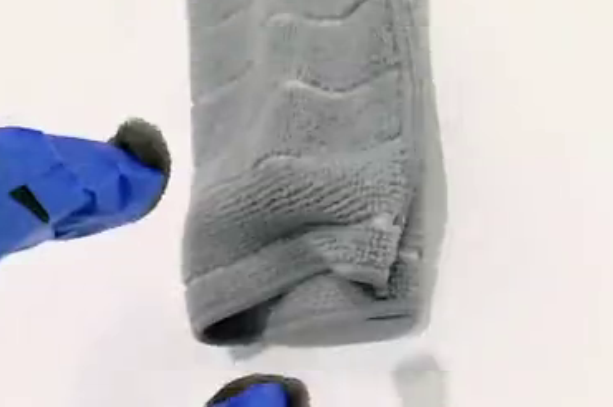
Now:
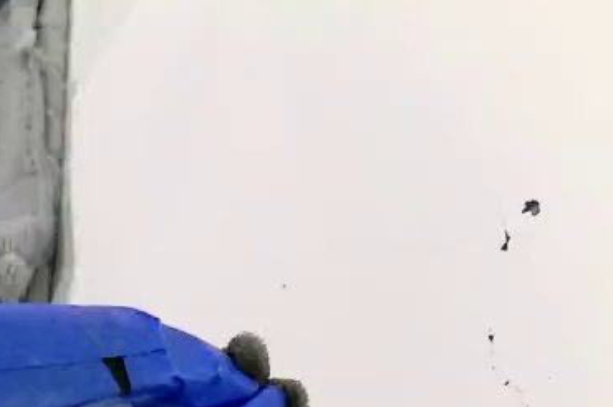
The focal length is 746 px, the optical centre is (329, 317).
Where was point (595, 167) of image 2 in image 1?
out of view
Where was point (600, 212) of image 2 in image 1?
out of view
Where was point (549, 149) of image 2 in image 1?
out of view
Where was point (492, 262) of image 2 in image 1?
out of view
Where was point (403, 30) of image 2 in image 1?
out of view
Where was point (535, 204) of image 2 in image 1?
out of view
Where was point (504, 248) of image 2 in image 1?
out of view
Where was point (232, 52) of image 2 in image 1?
out of view
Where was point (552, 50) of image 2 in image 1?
out of view
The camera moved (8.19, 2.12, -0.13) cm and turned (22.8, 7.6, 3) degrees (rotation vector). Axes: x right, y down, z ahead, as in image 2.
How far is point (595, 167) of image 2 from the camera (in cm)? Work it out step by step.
In image 1: out of view, so can't triangulate
Depth by eye ~ 15.4 cm
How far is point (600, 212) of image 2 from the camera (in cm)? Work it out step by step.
In image 1: out of view, so can't triangulate
Depth by eye ~ 14.9 cm
